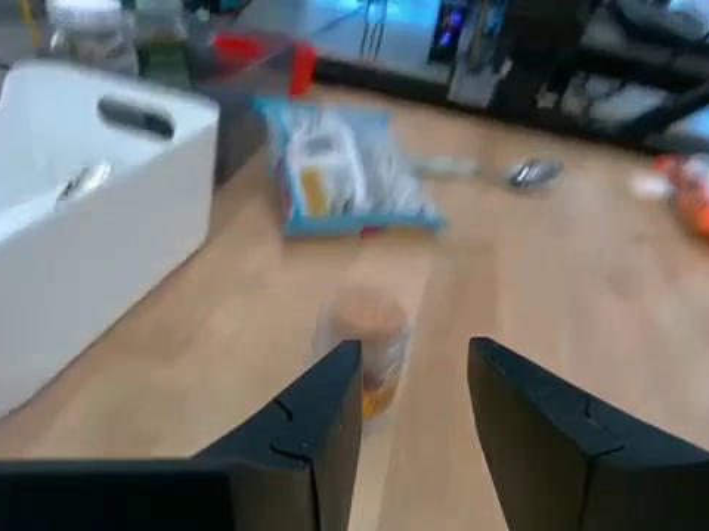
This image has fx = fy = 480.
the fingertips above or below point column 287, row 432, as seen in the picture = above
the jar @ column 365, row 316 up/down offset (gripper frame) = 2.8 cm down
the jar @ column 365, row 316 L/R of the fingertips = left
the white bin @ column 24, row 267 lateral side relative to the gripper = left
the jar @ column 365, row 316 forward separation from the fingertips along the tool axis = 7.9 cm
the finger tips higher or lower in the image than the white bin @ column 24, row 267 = lower
